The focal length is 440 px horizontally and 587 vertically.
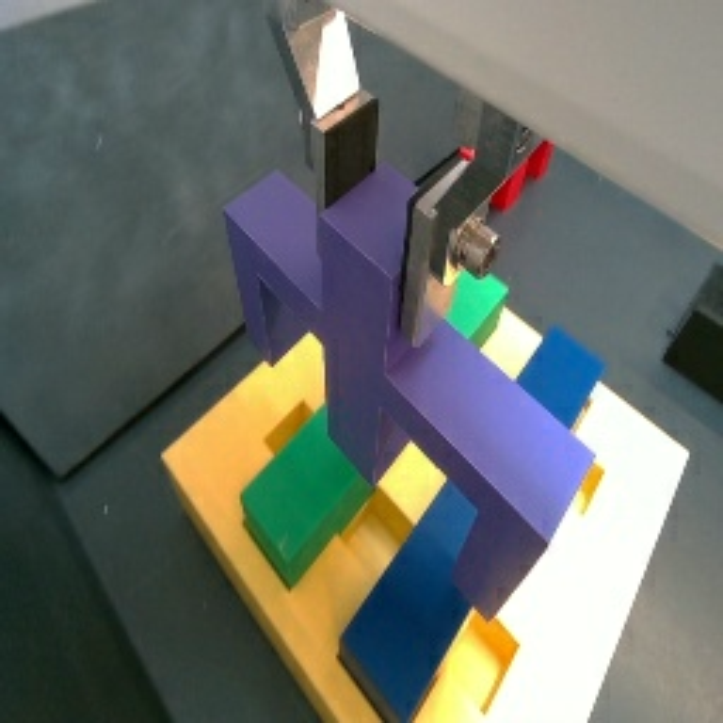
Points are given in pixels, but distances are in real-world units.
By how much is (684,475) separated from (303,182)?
1.174 feet

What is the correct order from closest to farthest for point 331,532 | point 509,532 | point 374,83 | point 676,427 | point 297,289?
point 509,532
point 297,289
point 331,532
point 676,427
point 374,83

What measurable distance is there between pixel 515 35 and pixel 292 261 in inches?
4.79

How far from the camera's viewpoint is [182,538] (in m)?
0.288

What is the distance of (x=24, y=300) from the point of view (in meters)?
0.287

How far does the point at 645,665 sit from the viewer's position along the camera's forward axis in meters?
0.263

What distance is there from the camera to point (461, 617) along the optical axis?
19.3cm

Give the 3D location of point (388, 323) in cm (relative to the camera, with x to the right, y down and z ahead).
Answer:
(1.1, -0.9, 13.4)

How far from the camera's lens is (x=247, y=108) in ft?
1.226

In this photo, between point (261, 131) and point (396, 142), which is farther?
point (396, 142)

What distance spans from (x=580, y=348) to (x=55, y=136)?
0.362 m

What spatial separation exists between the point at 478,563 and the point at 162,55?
348mm

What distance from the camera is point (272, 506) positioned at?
214 millimetres

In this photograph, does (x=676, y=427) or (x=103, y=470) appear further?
(x=676, y=427)

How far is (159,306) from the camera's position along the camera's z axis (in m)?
0.334

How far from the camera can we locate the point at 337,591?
8.83 inches

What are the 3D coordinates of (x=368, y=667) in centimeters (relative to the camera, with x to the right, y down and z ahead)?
(0.6, 9.4, 18.2)

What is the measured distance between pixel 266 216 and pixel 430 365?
0.086m

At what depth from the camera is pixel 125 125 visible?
0.321 m

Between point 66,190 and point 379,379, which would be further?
point 66,190

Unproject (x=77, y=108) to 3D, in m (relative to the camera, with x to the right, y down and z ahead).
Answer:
(-0.191, -0.134, 0.304)

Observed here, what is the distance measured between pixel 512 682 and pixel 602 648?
1.93 inches

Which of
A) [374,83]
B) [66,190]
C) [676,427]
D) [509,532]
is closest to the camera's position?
[509,532]
